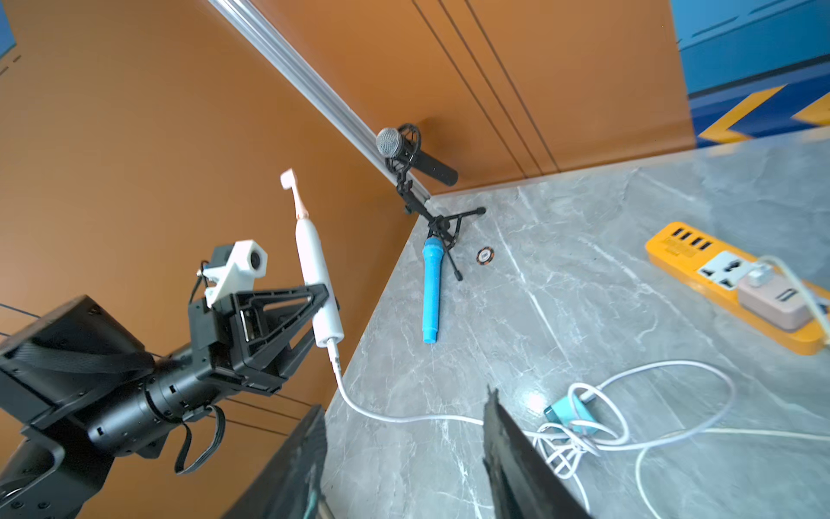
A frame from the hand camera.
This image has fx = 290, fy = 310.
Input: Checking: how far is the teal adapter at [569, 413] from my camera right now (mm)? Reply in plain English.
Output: Maybe 349 mm.
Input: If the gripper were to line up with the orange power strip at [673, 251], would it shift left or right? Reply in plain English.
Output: That's right.
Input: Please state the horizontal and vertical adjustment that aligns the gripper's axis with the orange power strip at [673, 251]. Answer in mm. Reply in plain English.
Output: The sideways and vertical offset from the gripper's axis to the orange power strip at [673, 251] is 325 mm to the right and 69 mm down.
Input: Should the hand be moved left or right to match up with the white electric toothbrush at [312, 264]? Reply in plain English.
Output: That's left.
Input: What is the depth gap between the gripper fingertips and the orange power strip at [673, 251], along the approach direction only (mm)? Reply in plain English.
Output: 259 mm from the fingertips.
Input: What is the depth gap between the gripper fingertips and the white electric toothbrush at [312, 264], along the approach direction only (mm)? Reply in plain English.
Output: Looks like 191 mm.
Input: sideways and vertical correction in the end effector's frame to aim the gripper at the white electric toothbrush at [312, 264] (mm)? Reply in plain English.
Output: Move the gripper 96 mm to the left and 51 mm down.
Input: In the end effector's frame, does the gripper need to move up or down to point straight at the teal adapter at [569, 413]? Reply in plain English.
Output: For pointing at the teal adapter at [569, 413], the required vertical shift in the tool frame is down.
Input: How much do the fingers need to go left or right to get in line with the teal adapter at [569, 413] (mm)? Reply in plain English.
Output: 195 mm to the right.
